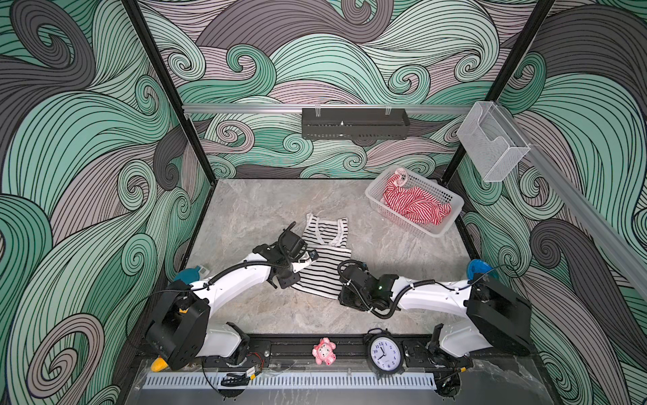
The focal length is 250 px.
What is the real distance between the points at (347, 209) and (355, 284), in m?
0.503
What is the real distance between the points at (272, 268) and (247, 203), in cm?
60.5
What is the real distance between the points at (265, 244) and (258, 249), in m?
0.032
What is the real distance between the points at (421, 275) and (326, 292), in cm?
36.2
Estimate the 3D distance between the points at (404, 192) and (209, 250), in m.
0.872
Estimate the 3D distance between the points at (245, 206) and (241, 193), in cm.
8.2
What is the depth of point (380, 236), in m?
1.022
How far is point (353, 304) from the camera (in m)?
0.751
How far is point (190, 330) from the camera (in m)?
0.407
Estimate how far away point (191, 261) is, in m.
0.955
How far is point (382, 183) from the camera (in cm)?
113.2
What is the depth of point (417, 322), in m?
0.811
